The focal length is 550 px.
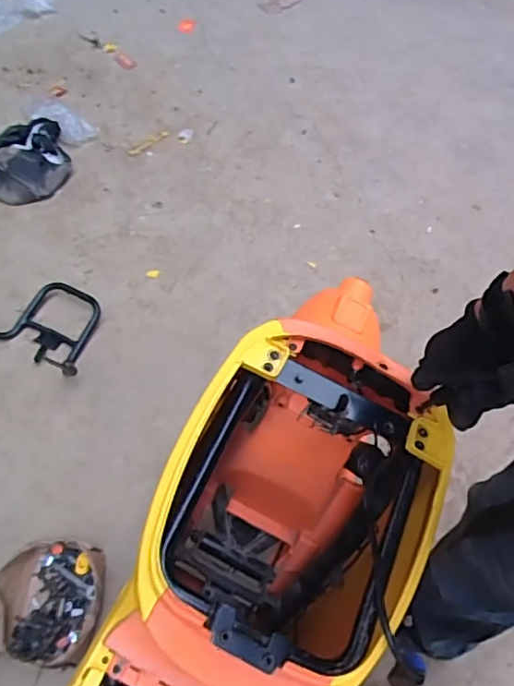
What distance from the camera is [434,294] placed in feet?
4.633

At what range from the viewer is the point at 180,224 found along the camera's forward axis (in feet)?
4.913

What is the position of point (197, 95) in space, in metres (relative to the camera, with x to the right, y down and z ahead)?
(-0.201, -0.829, 1.806)

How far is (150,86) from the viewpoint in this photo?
180.0 centimetres

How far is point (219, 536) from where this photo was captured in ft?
2.792

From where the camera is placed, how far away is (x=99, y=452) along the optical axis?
46.53 inches

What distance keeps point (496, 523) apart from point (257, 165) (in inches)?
54.40

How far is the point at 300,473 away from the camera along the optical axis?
0.759m

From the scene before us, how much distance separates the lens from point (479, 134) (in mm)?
1715

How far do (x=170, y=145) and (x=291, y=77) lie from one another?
0.504 metres

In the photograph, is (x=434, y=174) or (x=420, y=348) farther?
(x=434, y=174)

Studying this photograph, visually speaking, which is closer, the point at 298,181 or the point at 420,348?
the point at 420,348

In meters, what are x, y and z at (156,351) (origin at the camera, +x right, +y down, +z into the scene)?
(-0.238, 0.019, 1.296)

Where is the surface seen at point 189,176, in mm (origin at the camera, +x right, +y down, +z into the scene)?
(-198, -490, 1597)

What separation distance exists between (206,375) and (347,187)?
71.7cm

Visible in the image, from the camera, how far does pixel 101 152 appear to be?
1.637 meters

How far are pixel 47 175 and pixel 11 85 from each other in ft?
1.720

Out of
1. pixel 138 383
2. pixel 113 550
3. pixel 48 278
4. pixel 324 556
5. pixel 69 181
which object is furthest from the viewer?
pixel 69 181

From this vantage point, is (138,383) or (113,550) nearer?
(113,550)

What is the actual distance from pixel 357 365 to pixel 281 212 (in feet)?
3.213

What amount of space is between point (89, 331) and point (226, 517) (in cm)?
64.6

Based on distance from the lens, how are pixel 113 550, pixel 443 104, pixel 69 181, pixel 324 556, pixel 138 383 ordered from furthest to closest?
pixel 443 104, pixel 69 181, pixel 138 383, pixel 113 550, pixel 324 556

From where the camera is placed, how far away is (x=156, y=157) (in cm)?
163.6
